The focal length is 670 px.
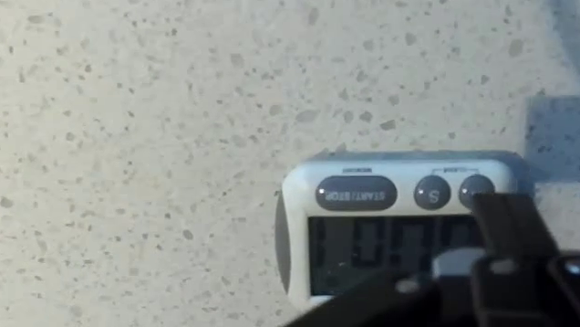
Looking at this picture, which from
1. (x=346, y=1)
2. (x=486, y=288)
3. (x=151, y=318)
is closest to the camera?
(x=486, y=288)

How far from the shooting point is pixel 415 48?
0.210 metres

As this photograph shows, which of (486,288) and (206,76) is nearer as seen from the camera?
(486,288)

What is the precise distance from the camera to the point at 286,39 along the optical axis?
212 mm

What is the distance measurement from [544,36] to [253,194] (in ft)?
0.366

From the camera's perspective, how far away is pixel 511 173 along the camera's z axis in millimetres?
221

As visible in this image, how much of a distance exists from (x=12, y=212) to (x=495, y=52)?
0.175 metres

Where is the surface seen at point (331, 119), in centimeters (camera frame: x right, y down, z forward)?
(1.4, -1.5, 22.3)

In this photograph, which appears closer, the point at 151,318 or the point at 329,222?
the point at 329,222

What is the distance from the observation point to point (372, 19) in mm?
207

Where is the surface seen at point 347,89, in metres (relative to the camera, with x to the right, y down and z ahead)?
(0.019, -0.024, 0.218)

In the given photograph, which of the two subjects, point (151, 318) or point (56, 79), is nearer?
point (56, 79)

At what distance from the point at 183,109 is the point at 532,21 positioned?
116 mm

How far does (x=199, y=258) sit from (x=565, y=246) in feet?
0.448

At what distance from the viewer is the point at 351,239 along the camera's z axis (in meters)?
0.227

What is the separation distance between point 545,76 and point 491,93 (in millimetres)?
18

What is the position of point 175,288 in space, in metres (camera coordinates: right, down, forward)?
(-0.042, 0.047, 0.260)

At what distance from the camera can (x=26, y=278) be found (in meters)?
0.261

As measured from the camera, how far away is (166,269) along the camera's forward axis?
0.840 feet

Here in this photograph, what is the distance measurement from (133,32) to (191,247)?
0.081 metres

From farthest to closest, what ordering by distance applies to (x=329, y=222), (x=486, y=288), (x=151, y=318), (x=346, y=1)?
(x=151, y=318) → (x=329, y=222) → (x=346, y=1) → (x=486, y=288)

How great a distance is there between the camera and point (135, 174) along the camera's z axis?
238 millimetres

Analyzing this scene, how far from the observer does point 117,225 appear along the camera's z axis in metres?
0.248
